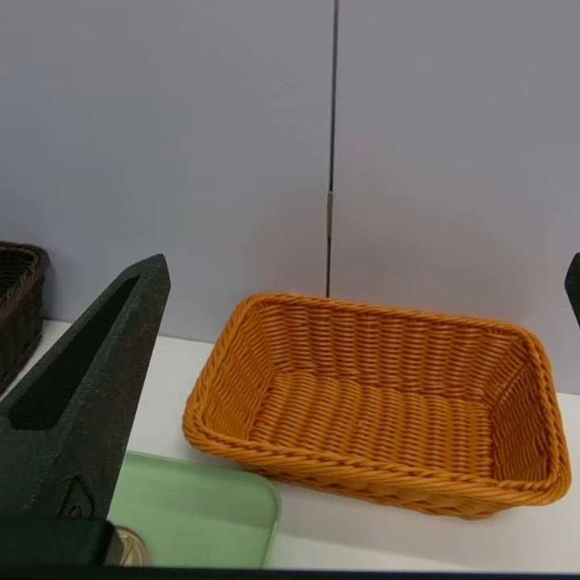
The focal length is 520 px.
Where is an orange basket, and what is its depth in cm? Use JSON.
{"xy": [381, 403], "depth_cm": 53.2}
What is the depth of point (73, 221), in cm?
54.4
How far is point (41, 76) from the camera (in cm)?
45.8
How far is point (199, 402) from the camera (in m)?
0.426
